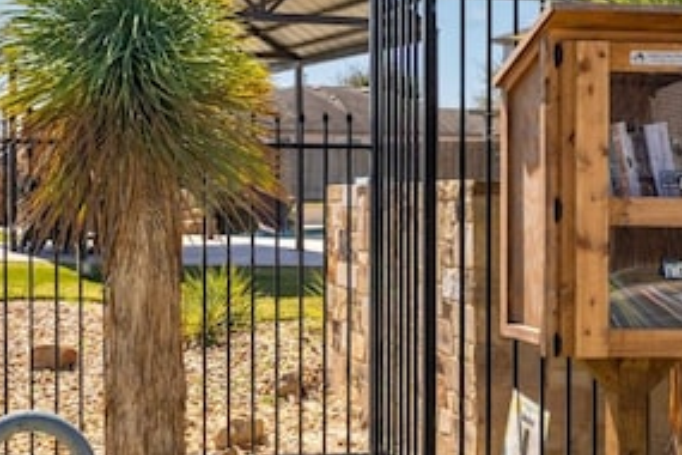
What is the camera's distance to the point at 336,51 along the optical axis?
64.8 feet

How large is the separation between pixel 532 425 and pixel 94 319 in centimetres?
717

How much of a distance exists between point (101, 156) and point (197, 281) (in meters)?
6.44

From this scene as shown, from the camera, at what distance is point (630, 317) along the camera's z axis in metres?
4.31

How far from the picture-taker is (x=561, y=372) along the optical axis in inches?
295

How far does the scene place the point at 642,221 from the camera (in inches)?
171

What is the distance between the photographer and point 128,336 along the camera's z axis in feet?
22.2

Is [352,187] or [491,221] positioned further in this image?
[352,187]

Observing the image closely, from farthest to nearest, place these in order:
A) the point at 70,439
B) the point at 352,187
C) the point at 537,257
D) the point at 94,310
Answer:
1. the point at 94,310
2. the point at 352,187
3. the point at 537,257
4. the point at 70,439

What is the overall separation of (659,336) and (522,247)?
0.62m

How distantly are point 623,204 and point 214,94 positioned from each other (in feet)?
9.28

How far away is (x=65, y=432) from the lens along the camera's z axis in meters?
3.76

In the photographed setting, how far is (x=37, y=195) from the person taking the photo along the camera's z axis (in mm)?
6802

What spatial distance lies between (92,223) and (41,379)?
13.4 ft

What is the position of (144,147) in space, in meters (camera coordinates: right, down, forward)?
(-0.87, -0.36, 6.58)

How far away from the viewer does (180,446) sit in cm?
683

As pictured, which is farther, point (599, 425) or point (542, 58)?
point (599, 425)

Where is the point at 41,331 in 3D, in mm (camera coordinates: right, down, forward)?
(-2470, 856, 12072)

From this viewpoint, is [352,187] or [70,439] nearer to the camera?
[70,439]

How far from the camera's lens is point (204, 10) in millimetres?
6858

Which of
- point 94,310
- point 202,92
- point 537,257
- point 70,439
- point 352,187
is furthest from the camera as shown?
point 94,310

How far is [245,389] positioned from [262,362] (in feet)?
2.39

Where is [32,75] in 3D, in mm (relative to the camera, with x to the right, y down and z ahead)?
(-1393, -687, 6656)
